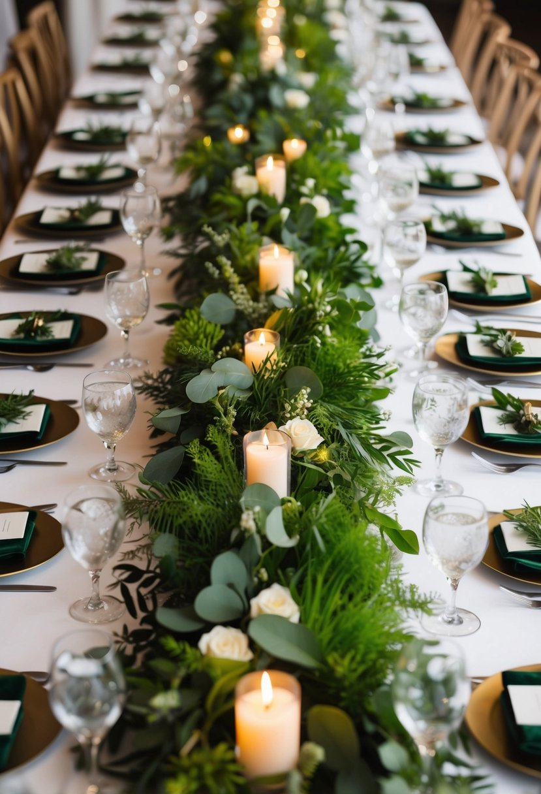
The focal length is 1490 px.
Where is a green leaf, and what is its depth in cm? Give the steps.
Pixel: (286, 640)
Edges: (250, 621), (323, 660)
Span in pixels = sqrt((323 - 250)^2 + (660 - 621)^2) = 83 px
True span: about 10.2 cm
Depth = focal length * true span / span in pixels = 1490 * 10.2 / 83 = 183.1 cm
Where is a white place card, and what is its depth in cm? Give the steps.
Pixel: (42, 258)
Edges: (19, 264), (98, 260)
Span in pixels = sqrt((98 - 19)^2 + (264 - 260)^2) = 79 px
True span: about 17.8 cm
Depth = focal length * true span / span in pixels = 1490 * 17.8 / 79 = 335.7 cm
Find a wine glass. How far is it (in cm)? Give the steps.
Pixel: (87, 692)
Edges: (83, 629), (94, 793)
Span in pixels = sqrt((94 - 83)^2 + (793 - 629)^2) = 164 px
True span: about 18.7 cm
Depth = focal length * true span / span in pixels = 1490 * 18.7 / 164 = 169.9 cm
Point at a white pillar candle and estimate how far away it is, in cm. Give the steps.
Pixel: (267, 723)
Edges: (267, 774), (269, 671)
Span in pixels = sqrt((269 - 267)^2 + (774 - 671)^2) = 103 px
True span: about 11.9 cm
Depth = focal length * true span / span in pixels = 1490 * 11.9 / 103 = 172.1 cm
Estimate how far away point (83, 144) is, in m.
4.36
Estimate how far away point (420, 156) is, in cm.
438.2
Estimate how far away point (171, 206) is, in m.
3.67
